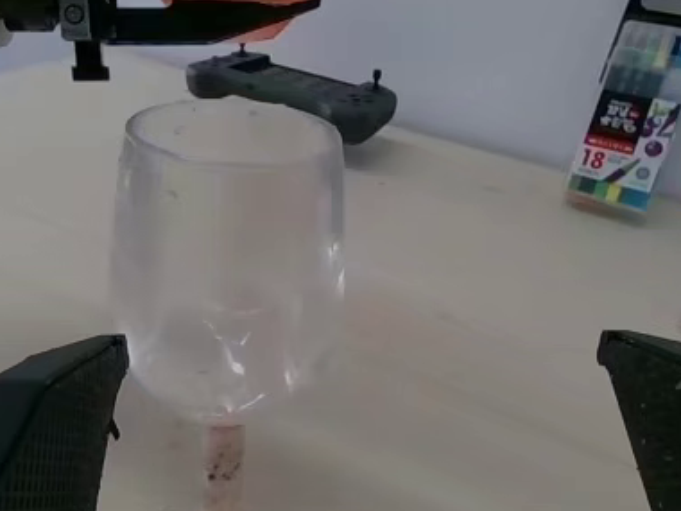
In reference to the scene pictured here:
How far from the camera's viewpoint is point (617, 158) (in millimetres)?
600

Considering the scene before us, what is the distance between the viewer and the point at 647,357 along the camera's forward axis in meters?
0.09

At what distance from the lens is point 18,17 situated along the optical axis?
24.5 centimetres

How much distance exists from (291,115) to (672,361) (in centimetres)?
15.7

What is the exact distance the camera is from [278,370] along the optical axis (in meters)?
0.22

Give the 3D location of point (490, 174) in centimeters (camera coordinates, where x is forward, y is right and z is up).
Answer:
(67.5, 13.9, 7.5)

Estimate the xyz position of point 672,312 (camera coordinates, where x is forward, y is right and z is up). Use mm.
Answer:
(480, 220, -39)

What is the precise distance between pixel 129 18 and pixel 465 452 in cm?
23.7

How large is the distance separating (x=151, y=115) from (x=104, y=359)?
5.10 inches

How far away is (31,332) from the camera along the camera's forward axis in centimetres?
37.2

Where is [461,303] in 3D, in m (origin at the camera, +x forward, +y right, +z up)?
(0.456, 0.077, -0.031)

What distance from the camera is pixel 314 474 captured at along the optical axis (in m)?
0.31

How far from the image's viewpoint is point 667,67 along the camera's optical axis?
1.977 feet

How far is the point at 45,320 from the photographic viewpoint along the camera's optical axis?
15.12 inches

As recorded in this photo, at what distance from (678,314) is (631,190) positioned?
0.15m

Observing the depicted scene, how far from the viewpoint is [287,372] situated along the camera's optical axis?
0.23 meters

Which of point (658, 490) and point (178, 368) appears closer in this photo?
point (658, 490)

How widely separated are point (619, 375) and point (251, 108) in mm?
150

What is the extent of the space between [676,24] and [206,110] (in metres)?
0.53
